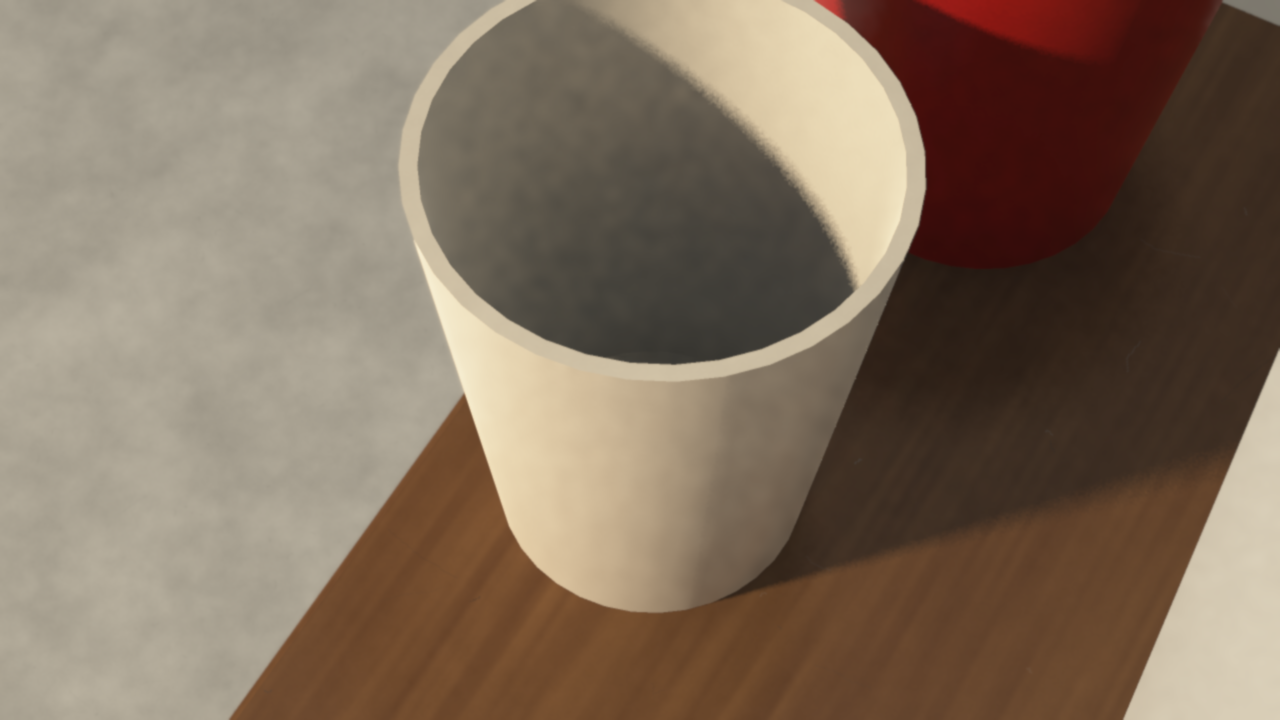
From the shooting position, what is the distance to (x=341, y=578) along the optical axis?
18.41 inches

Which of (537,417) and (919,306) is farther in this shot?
(919,306)

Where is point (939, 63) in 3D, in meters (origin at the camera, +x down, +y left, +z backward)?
(-0.053, -0.054, -0.444)

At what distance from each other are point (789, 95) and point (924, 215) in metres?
0.075

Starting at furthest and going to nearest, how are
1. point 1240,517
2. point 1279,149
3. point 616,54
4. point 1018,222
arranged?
point 1279,149 → point 1018,222 → point 616,54 → point 1240,517

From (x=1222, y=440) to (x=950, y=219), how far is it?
6.9cm

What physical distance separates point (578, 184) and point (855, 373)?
0.224ft

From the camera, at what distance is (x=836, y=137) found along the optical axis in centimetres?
42.4

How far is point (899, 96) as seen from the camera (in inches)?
15.87

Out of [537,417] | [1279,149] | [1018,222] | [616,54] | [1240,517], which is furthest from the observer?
[1279,149]

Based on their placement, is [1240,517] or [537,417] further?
[537,417]

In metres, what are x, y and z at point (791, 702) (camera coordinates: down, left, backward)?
(0.063, -0.028, -0.455)

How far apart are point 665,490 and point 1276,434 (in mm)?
156

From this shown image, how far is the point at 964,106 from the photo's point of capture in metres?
0.454

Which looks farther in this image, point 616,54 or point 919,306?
point 919,306

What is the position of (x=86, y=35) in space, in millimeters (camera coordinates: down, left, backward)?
(-213, 363, -1625)

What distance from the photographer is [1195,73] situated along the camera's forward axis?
1.762ft

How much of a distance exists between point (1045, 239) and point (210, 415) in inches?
40.41

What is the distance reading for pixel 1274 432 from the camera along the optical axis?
0.897ft

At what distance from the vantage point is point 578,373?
1.230 feet

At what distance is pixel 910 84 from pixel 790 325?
0.050 m

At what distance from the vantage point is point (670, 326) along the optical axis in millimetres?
485

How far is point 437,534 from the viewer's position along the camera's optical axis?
1.552 ft
